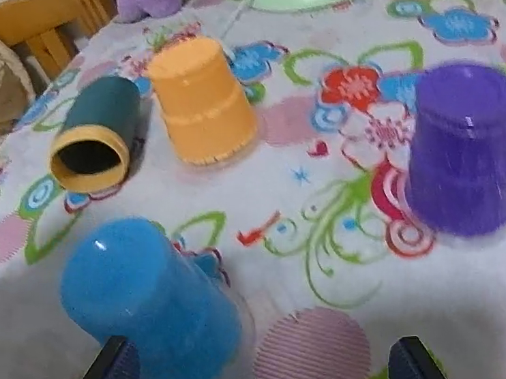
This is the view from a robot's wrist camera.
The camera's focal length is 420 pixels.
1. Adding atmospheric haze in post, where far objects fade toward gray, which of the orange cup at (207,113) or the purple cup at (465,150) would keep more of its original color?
the purple cup
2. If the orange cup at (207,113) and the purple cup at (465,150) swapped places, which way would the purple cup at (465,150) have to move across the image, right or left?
left
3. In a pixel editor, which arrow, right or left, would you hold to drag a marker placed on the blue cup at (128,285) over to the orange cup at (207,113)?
right
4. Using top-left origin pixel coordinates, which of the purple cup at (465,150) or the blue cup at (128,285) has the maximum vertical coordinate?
the blue cup
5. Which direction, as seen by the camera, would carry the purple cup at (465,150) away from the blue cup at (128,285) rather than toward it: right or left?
right
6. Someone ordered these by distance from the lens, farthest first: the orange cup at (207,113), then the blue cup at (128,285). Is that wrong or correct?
correct
